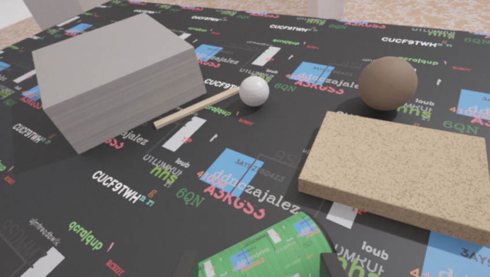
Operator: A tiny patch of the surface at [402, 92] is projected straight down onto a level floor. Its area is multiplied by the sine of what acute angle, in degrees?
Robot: 13
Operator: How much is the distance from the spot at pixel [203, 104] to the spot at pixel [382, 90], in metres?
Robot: 0.245
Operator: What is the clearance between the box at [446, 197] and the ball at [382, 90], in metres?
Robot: 0.026
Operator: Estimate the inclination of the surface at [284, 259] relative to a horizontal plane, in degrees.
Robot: 22
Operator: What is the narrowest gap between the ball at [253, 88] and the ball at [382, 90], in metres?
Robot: 0.118
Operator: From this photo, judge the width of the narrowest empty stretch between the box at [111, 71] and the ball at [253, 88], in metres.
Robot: 0.069
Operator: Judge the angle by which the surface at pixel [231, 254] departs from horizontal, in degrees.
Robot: 28
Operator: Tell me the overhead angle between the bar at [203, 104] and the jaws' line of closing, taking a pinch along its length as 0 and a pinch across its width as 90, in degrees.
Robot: 31
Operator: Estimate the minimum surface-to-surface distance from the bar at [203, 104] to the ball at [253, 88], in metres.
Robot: 0.024
